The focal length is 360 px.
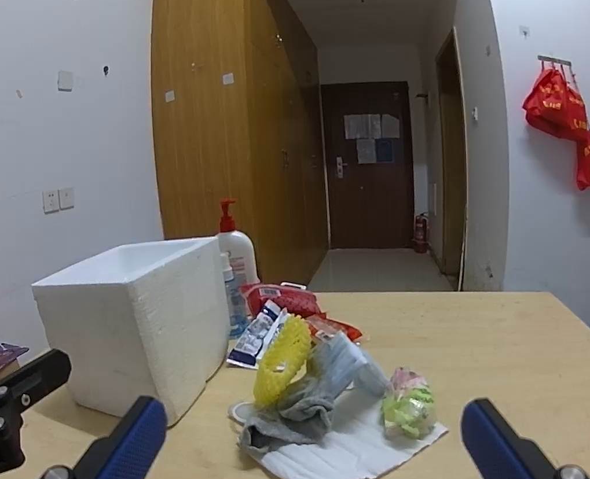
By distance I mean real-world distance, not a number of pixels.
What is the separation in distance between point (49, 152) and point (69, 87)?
0.326m

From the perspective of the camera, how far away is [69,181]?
1287 millimetres

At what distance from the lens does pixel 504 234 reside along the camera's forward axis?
1.530 metres

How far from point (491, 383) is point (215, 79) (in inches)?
74.13

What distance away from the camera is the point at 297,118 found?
9.428ft

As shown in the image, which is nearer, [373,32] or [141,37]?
[141,37]

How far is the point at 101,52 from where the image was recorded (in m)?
1.400

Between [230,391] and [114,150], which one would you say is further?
[114,150]

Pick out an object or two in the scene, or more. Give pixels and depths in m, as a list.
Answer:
- dark door (367,165): 4.129 m
- wooden table (515,367): 0.354 m

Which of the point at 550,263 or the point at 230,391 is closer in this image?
the point at 230,391

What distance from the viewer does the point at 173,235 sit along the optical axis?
1.996 m

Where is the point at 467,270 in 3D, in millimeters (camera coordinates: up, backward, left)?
(-184, -2259, -1197)

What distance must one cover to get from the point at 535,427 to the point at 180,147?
6.482 feet

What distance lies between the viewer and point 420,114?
3.855 m

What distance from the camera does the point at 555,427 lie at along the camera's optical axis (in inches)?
9.39

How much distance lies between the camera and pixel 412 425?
10.20 inches

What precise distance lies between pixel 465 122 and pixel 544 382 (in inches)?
87.97

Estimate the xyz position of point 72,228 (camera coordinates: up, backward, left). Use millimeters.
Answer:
(83, -1307, 948)
